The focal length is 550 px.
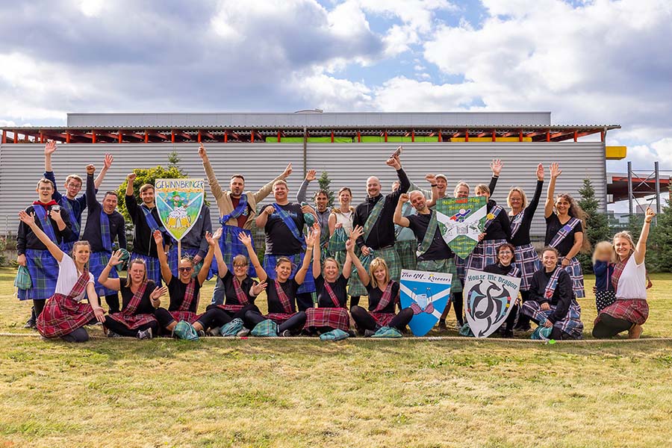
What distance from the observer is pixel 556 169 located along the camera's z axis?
766 cm

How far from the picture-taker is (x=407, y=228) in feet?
25.4

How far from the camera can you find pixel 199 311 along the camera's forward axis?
9.57 m

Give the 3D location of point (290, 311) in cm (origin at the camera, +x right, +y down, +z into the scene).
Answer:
(-58, 111, 696)

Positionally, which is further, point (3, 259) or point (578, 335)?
point (3, 259)

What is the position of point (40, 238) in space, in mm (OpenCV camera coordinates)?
(-3520, 174, 6566)

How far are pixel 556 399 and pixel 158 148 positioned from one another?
28.8 meters

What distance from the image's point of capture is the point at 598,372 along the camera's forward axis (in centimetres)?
509

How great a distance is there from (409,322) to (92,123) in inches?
1170

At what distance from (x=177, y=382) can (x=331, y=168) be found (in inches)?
1012

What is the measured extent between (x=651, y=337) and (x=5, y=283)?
17047 millimetres

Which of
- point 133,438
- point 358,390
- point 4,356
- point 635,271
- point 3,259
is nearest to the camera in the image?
point 133,438

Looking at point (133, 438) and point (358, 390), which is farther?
point (358, 390)

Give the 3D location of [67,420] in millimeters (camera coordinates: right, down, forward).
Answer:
(-1812, 1328, 3719)

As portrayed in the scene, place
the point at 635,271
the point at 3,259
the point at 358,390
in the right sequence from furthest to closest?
the point at 3,259
the point at 635,271
the point at 358,390

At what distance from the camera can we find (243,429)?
11.7 feet

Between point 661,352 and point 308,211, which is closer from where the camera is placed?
point 661,352

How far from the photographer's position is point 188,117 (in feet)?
104

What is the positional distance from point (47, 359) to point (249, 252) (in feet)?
8.48

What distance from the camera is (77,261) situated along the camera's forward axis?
21.4 ft

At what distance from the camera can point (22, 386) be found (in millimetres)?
4523

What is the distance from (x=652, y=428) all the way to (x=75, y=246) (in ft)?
19.9

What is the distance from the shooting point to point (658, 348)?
6.16m
